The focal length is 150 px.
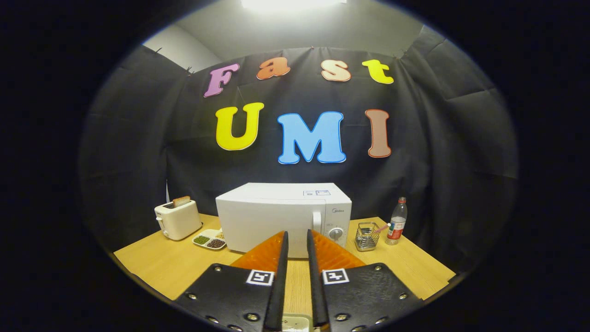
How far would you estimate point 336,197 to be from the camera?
422 millimetres

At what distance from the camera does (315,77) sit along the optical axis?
2.341ft

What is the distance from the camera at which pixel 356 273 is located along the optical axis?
0.206 feet

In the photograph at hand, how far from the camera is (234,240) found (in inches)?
16.59

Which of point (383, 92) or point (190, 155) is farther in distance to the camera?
point (190, 155)

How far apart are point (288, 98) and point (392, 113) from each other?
596 mm

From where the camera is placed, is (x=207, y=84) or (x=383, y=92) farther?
(x=207, y=84)

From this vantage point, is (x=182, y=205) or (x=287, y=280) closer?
(x=287, y=280)

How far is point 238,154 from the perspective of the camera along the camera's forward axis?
79.0cm

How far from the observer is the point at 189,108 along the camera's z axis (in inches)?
30.46

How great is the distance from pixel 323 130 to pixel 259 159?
38.1cm

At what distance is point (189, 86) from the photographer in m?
0.767

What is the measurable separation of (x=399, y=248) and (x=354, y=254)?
0.186 metres

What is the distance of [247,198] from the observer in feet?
1.340

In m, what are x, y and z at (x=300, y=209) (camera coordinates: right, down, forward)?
(0.005, 0.113, 0.386)

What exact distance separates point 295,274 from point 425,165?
0.821 metres

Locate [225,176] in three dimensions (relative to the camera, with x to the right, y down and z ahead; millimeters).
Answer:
(-422, 29, 797)
